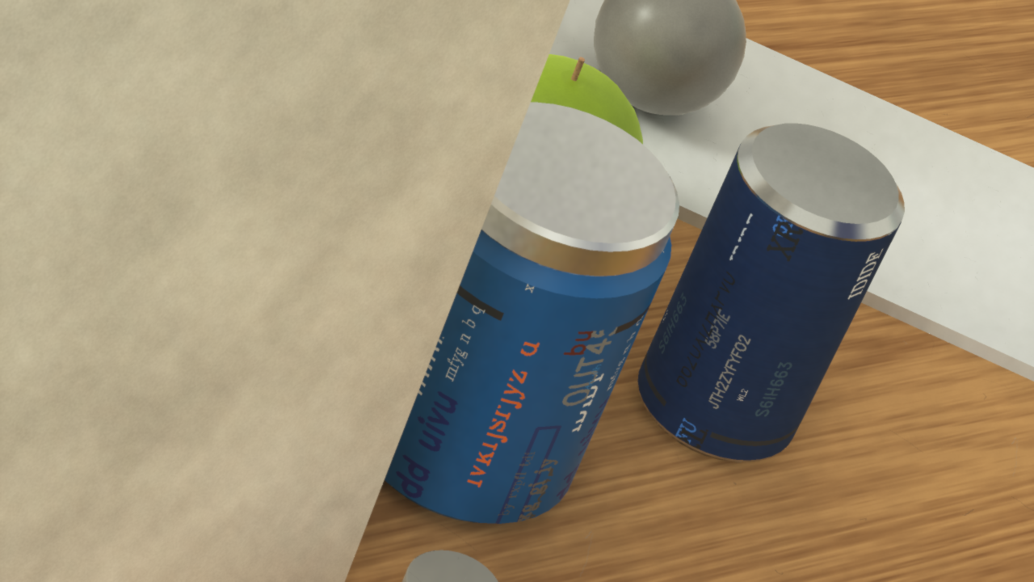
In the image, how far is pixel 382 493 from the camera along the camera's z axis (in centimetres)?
103.9

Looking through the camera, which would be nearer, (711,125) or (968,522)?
(968,522)

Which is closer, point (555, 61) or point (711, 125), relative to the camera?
point (555, 61)

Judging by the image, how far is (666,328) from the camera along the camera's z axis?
3.621 feet

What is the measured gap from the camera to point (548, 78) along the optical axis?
114.6 centimetres

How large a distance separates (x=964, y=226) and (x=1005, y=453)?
0.143m

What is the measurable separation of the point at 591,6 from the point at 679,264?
0.569ft

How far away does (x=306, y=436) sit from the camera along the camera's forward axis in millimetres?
903

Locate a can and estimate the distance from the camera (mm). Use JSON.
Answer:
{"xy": [769, 291], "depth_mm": 1058}

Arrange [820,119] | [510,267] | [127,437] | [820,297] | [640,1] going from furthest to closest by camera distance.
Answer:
[820,119] → [640,1] → [820,297] → [510,267] → [127,437]

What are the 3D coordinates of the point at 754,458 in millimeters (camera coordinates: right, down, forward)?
(92, 65, 1111)

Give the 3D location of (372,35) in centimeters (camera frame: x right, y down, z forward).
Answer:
(-3.9, -6.9, 77.8)

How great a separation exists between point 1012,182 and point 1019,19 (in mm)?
161

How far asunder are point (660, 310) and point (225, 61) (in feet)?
1.519

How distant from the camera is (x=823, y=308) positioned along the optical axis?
1.063 metres

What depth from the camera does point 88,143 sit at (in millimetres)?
715

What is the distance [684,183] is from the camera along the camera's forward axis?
4.061 feet

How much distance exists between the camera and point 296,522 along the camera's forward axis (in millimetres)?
937
